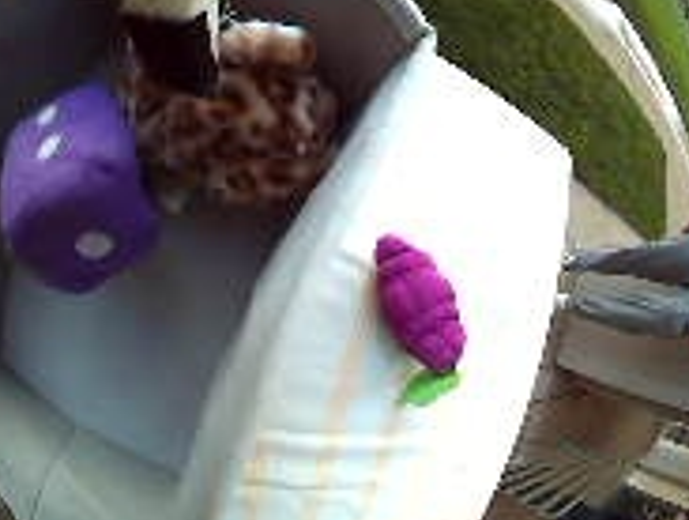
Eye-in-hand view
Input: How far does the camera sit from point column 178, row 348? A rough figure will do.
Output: The depth is 20 cm.
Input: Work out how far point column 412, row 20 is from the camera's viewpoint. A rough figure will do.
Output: The camera is 8 cm from point column 412, row 20.
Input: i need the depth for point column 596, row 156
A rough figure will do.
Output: The camera is 139 cm from point column 596, row 156.
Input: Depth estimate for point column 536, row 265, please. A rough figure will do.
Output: Close to 32 cm.
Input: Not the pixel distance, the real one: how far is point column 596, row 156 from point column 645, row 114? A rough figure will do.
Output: That's roughly 168 cm.
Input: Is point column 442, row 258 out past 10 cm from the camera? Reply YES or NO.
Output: YES
